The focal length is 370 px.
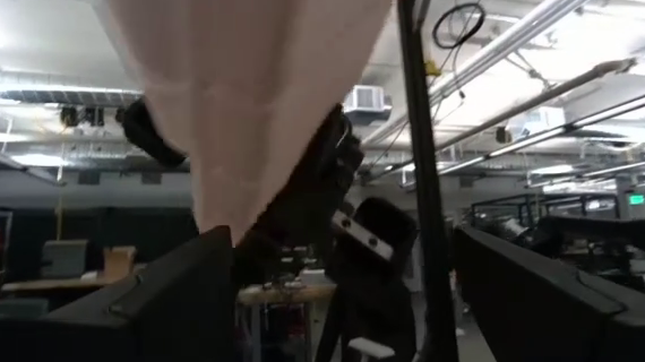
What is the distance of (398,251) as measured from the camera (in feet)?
0.79

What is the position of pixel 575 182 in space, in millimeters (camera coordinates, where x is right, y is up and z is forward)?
(3416, -24, 5027)

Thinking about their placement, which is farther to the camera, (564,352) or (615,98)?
(615,98)

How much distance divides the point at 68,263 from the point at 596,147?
22.472 ft

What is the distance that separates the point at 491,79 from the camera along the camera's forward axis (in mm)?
3725

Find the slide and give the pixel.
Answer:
(263,89)

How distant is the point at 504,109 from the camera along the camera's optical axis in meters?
4.28

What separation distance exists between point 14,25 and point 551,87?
5000 mm

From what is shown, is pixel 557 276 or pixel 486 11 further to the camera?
pixel 486 11

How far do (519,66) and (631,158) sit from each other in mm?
2670

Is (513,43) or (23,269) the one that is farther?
(23,269)

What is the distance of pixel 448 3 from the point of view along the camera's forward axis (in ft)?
9.69

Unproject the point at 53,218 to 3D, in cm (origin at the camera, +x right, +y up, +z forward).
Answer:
(-333.9, -47.1, 438.8)

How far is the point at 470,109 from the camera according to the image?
4236 millimetres

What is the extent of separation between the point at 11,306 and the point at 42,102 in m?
2.18

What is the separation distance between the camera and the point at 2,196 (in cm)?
439.6

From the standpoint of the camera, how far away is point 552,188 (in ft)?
16.51

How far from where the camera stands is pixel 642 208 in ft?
15.73
